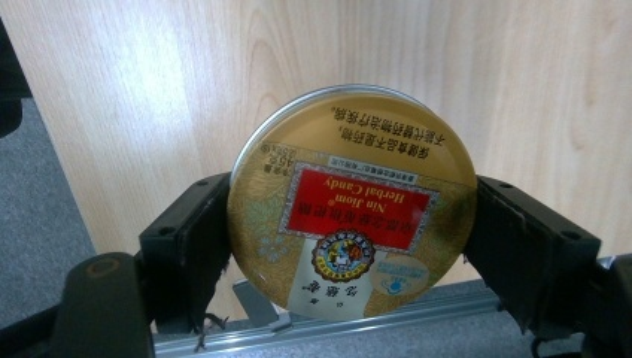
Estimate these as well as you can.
Query: Along the viewing direction, how far away is the surface at <589, 99>?
Result: 225 millimetres
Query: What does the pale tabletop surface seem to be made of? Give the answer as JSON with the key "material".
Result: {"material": "wood or wood-effect laminate"}
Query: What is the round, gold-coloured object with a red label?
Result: A tin of herbal candy
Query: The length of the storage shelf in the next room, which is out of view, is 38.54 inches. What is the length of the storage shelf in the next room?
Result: The storage shelf in the next room is 38.54 inches long.
Query: How far does the surface at <610, 69> lie from the point of view of this shot?
Result: 219 millimetres
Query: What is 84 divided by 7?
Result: 12
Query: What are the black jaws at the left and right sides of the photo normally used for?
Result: Gripping and holding objects
Query: Report the depth difference of the surface at <227, 41> with respect to the round candy tin at pixel <354, 203>.
Result: 102 millimetres
Query: what is distance of the surface at <520, 278> to the camera
Result: 73 millimetres
